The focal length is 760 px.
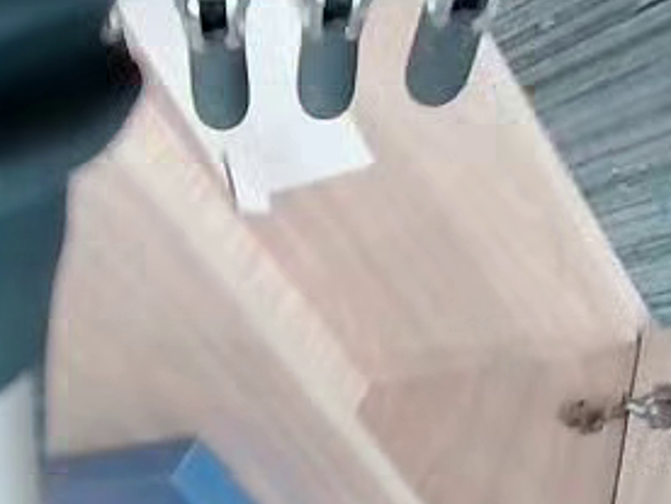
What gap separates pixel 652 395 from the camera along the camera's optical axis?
589 millimetres

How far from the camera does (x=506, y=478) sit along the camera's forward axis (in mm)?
590

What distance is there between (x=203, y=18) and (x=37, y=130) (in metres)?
0.097

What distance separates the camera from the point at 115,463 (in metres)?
0.448

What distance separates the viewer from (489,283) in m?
0.664

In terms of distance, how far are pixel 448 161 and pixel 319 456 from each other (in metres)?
0.290

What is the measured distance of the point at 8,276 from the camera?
0.263ft

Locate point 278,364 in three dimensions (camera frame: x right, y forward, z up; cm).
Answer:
(-2.7, 36.1, -5.3)

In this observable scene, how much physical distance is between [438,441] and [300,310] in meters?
0.168

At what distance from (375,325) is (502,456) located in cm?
16.6

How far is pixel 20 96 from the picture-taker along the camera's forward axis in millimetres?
66

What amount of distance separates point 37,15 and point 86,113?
11mm

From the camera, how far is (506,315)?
67.7 cm

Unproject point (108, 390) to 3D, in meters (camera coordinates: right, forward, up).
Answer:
(-0.132, 0.431, -0.081)

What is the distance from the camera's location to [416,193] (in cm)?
62.8

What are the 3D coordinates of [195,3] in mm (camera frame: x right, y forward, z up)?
(-28, 153, 49)

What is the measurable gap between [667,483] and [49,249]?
522 millimetres

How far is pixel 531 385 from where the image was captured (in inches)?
26.05
